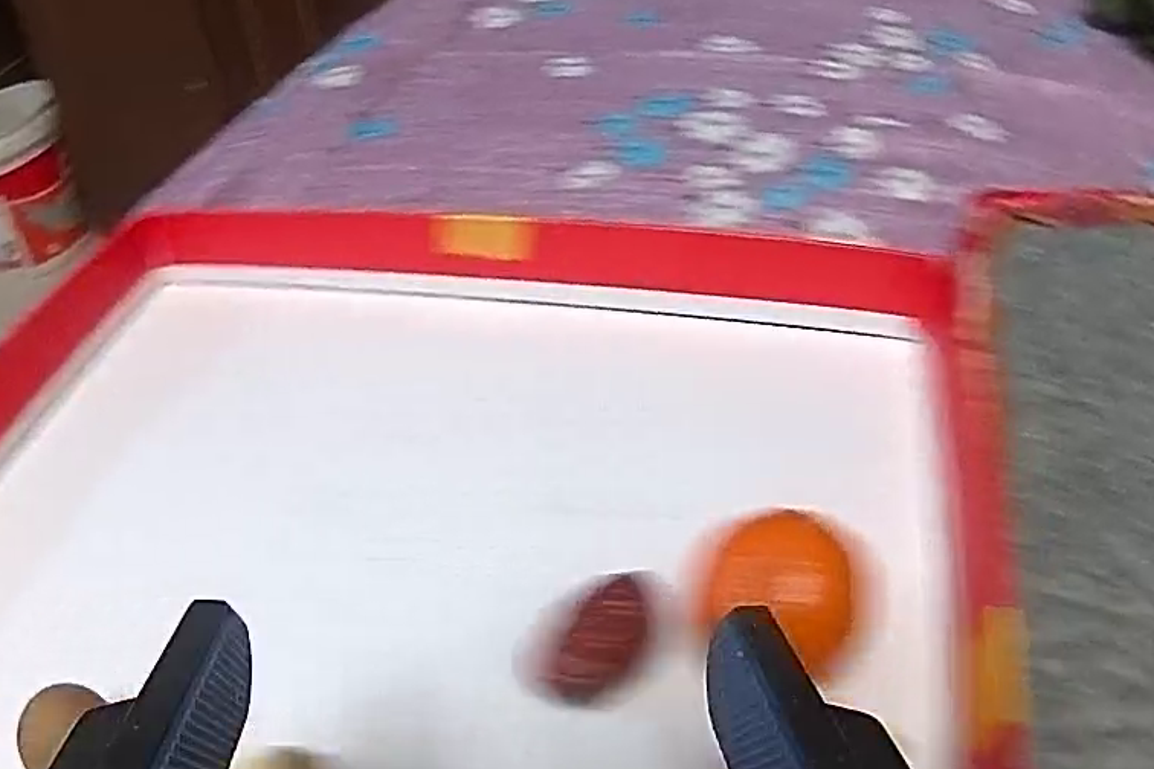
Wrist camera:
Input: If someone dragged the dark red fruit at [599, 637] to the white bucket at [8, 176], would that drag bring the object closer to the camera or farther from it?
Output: farther
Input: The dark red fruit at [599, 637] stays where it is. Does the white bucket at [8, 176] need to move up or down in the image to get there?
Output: down
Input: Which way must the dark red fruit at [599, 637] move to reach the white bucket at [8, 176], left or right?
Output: left
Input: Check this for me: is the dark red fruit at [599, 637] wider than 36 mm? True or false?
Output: false
